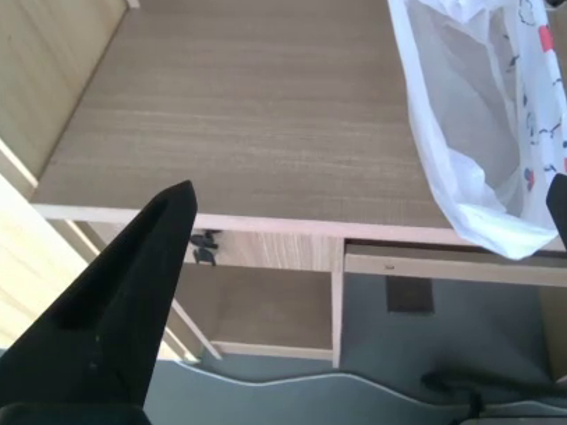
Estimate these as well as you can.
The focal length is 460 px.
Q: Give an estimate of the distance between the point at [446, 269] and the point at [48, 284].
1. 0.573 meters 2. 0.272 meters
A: 1. 0.573 meters
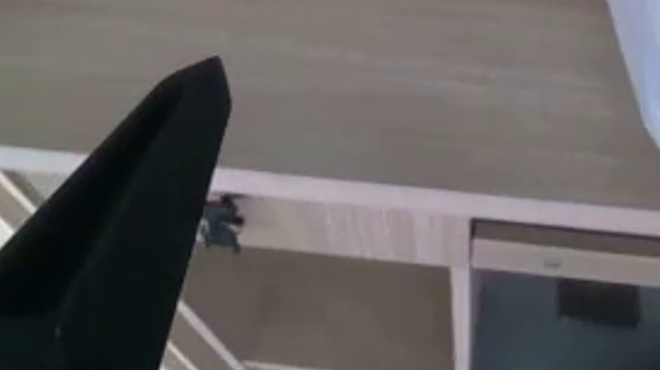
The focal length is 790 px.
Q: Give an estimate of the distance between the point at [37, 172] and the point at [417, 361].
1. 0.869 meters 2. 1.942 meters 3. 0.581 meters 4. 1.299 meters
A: 3. 0.581 meters
